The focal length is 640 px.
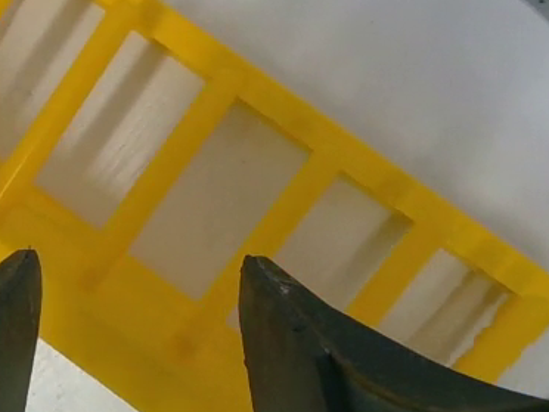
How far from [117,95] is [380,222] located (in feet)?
0.337

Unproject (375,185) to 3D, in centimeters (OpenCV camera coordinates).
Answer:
(2.8, -0.6, 19.3)

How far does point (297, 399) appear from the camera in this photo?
95 millimetres

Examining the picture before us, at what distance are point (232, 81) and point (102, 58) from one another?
0.122 feet

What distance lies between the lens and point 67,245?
183mm

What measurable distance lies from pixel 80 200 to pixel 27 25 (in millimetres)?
66

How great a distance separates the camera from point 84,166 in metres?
0.224

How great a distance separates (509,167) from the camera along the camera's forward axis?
0.237m

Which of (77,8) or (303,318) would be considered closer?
(303,318)

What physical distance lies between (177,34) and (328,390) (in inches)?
5.13

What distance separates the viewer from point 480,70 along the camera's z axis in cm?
23.2

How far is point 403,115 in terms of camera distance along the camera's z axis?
232 millimetres

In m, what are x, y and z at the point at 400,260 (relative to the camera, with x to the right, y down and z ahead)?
(0.035, 0.016, 0.195)

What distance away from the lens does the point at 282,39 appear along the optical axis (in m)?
0.225

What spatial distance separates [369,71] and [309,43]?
23mm

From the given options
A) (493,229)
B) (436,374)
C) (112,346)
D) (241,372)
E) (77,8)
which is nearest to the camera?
(436,374)

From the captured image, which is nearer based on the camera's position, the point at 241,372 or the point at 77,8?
the point at 241,372

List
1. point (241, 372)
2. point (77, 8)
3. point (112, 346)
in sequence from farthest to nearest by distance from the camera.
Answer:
point (77, 8) → point (241, 372) → point (112, 346)

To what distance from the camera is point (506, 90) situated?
23.4cm

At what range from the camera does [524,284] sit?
20.2 centimetres

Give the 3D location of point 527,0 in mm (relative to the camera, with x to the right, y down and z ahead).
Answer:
(83, -69, 232)

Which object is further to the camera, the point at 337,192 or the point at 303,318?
the point at 337,192

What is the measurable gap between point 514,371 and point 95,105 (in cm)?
17.5
